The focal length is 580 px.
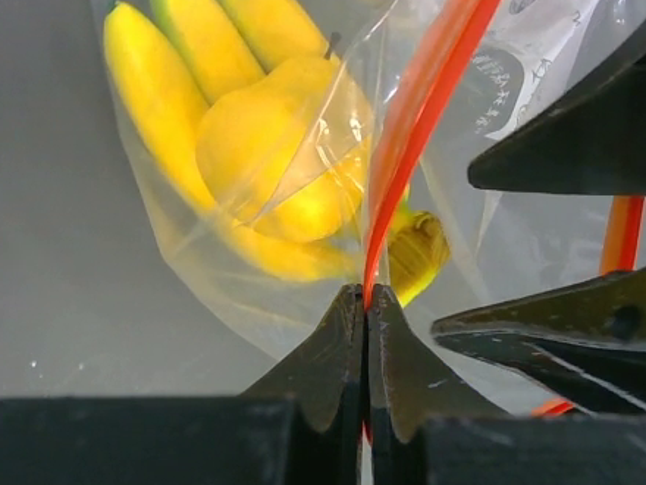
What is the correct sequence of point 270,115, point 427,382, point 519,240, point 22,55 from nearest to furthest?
point 427,382, point 270,115, point 22,55, point 519,240

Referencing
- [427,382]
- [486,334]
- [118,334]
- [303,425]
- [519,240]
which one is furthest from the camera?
[519,240]

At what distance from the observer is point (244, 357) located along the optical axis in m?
0.34

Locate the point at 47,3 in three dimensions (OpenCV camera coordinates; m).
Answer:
(-0.132, -0.115, 0.280)

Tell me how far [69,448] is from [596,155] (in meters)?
0.18

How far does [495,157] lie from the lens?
196mm

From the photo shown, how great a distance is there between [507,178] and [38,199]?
0.22m

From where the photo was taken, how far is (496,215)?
406mm

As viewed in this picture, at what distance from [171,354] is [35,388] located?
0.214 ft

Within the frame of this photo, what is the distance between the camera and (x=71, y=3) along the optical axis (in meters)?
0.28

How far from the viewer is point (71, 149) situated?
0.29 meters

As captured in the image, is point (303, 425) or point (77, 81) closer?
point (303, 425)

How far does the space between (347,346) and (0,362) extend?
0.799 feet

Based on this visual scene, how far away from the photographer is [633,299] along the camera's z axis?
116mm

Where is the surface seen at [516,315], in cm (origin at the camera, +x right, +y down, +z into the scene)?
(5.1, 1.9, 14.8)

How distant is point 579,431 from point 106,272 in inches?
11.65

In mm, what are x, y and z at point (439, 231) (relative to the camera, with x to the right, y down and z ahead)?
(52, -5, 253)

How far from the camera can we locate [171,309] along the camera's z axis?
31.6cm

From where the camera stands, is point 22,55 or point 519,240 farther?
point 519,240

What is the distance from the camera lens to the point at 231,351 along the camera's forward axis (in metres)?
0.33

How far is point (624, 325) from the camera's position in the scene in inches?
4.60

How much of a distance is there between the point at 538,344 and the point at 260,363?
21.5cm

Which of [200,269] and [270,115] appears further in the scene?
[200,269]
